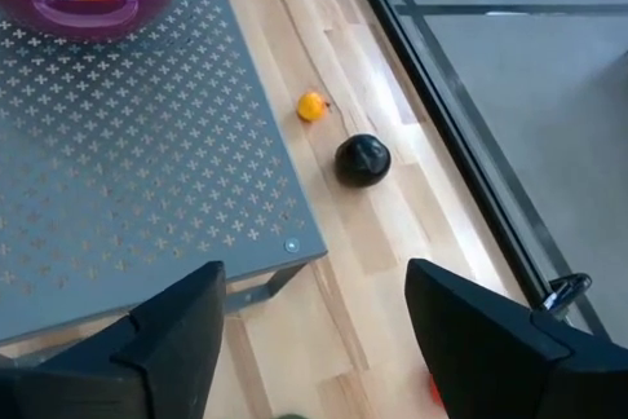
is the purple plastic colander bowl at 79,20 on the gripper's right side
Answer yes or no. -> No
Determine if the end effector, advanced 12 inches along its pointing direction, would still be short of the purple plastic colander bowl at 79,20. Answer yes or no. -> No
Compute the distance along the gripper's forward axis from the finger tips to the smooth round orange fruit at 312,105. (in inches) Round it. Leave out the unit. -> 15
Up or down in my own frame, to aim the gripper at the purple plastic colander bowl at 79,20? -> up
